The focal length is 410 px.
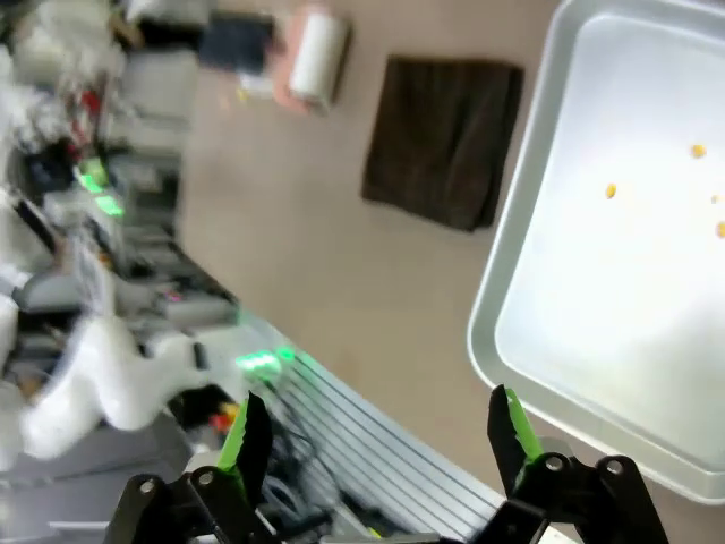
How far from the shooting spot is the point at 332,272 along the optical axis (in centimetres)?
52.1

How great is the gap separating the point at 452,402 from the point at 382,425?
11.66 inches

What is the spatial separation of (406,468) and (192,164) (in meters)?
0.74

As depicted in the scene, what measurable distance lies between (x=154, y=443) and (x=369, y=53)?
328.9 cm

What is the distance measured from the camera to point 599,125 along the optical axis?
0.918 ft

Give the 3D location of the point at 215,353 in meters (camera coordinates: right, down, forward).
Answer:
(-0.298, 0.149, 0.796)

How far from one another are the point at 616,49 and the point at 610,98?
4.6 cm

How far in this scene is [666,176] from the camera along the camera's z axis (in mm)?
247

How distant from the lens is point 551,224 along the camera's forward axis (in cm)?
31.8

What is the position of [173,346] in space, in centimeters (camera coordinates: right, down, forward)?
(-37.0, 13.0, 74.7)

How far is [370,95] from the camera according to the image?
0.46 meters

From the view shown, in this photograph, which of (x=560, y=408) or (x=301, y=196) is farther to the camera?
(x=301, y=196)

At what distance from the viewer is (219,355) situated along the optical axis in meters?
0.80

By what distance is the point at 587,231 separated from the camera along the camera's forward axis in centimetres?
29.6

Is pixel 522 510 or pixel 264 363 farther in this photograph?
pixel 264 363

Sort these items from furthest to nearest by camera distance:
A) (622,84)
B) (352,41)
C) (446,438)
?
(352,41) > (446,438) > (622,84)

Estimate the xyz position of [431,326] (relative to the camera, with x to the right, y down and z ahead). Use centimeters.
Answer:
(6.9, 4.8, 41.7)

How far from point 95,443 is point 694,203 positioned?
137.47 inches

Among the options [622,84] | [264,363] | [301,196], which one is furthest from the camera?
[264,363]

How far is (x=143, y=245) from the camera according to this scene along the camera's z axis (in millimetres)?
2089

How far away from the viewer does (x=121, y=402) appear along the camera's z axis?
659 millimetres

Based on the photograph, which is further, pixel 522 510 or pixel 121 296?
pixel 121 296

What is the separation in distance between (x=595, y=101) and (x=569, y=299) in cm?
16.6
